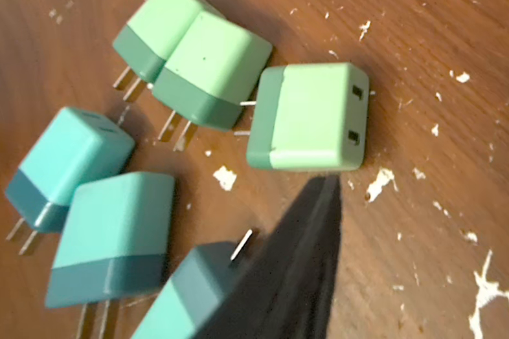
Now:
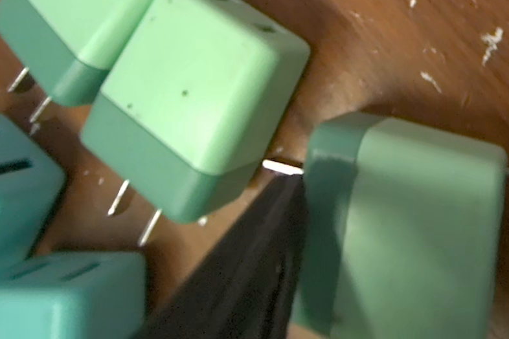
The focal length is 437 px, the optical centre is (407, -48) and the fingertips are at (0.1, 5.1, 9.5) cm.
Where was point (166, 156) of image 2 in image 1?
[193, 90]
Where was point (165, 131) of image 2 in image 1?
[193, 78]
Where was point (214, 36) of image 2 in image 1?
[220, 30]
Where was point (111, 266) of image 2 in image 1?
[157, 172]
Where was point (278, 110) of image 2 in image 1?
[254, 74]
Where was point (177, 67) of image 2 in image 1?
[201, 47]
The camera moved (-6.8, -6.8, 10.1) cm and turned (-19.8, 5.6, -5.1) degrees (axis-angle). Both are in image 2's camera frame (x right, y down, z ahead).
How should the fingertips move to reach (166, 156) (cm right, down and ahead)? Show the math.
In image 1: (193, 90)
Lens distortion: small
Without the rotation = (193, 90) rotated by (19.8, -5.6, 5.1) degrees = (142, -84)
Shift in y = -84 − 156 = -240 px
Pixels from centre = -84 − (-48) = -36 px
Depth = (focal length × move down − pixels from centre × move ahead) ÷ shift = (437 × (-6.8) − (-36) × 10.1) ÷ (-240) = (-2971.6 − (-363.6)) ÷ (-240) = -2608 ÷ (-240) = 10.9 cm
Right of the camera ≈ -6.1 cm
Down from the camera ≈ 4.8 cm
Offset = (right, down, depth) − fingertips = (-6.1, 4.8, 10.9) − (0.1, 5.1, 9.5) = (-6.2, -0.3, 1.4) cm
Would closing now pinch that exact spot? no
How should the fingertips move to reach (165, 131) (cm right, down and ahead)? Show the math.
In image 1: (193, 78)
Lens distortion: small
Without the rotation = (193, 78) rotated by (19.8, -5.6, 5.1) degrees = (141, -95)
Shift in y = -95 − 131 = -226 px
Pixels from centre = -95 − (-48) = -47 px
Depth = (focal length × move down − pixels from centre × move ahead) ÷ shift = (437 × (-6.8) − (-47) × 10.1) ÷ (-226) = (-2971.6 − (-474.7)) ÷ (-226) = -2496.9 ÷ (-226) = 11.0 cm
Right of the camera ≈ -6.1 cm
Down from the camera ≈ 4.3 cm
Offset = (right, down, depth) − fingertips = (-6.1, 4.3, 11.0) − (0.1, 5.1, 9.5) = (-6.2, -0.8, 1.5) cm
Would closing now pinch that exact spot? no
